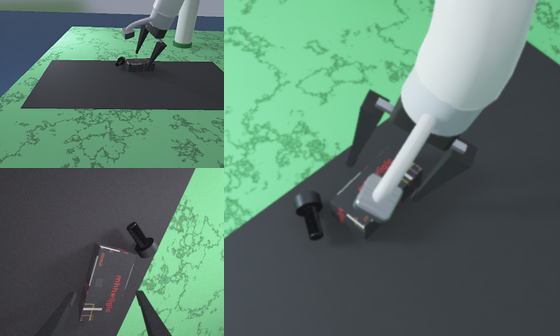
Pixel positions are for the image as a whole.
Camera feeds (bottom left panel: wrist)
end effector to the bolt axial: 4.0 centimetres.
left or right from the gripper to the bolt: Right.
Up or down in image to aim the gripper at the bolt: Up.
